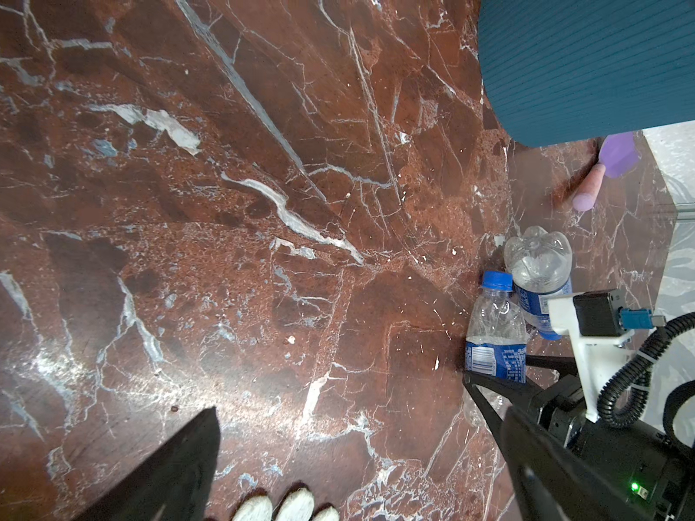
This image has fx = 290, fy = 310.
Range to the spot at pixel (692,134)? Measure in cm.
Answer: It's 53.1 cm away.
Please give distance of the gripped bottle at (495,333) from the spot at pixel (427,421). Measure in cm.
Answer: Estimated: 11.4 cm.
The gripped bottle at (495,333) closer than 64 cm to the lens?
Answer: Yes
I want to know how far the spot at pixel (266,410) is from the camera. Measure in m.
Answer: Estimated at 0.227 m.
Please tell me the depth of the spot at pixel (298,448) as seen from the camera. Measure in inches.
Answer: Roughly 9.5 in from the viewpoint.
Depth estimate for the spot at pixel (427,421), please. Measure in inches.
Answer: 12.1 in from the camera.
